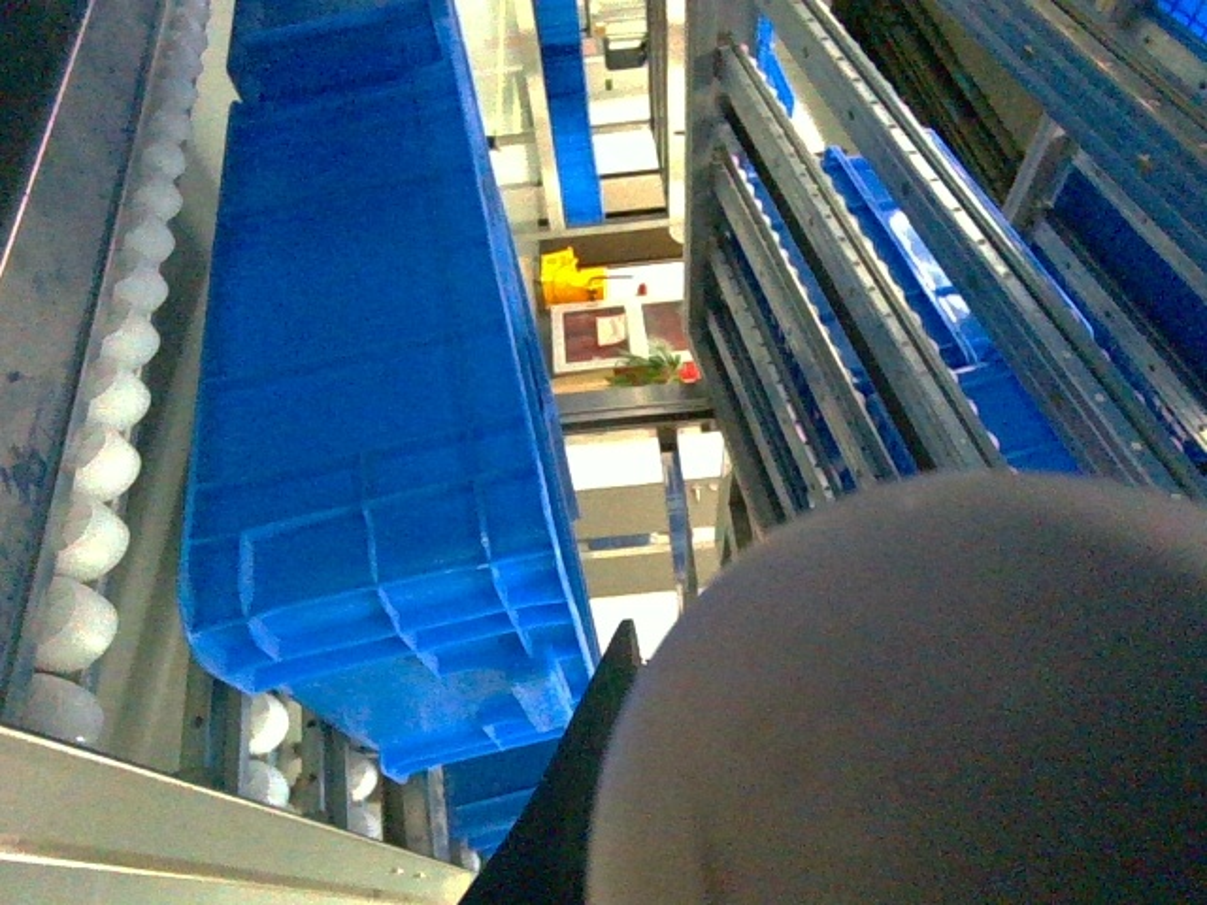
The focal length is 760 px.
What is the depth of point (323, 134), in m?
0.479
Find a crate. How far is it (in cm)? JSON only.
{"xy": [380, 560], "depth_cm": 31.5}
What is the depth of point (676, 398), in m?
1.319
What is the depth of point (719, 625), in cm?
7.6
